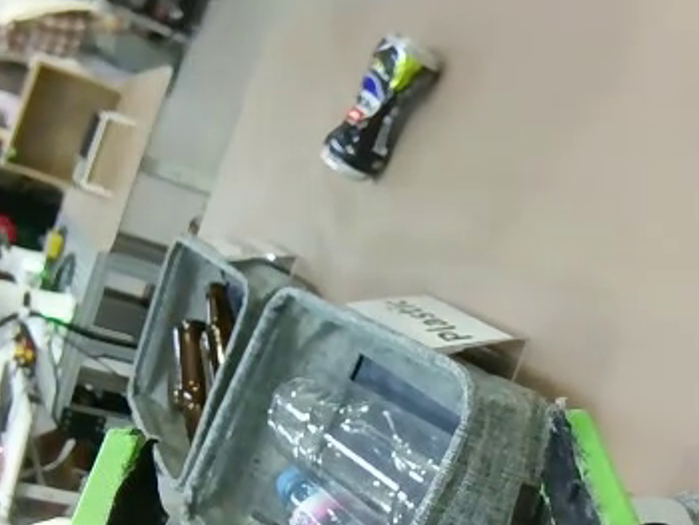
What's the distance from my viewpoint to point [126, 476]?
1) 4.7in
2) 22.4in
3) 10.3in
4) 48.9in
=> 1
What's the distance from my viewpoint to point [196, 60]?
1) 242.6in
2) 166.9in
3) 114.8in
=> 2
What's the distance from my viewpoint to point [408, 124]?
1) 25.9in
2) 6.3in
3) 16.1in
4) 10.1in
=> 1
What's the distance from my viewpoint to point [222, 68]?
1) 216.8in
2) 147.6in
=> 2
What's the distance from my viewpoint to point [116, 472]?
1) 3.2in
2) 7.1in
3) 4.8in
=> 3
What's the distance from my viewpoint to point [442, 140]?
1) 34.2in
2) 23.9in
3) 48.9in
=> 2
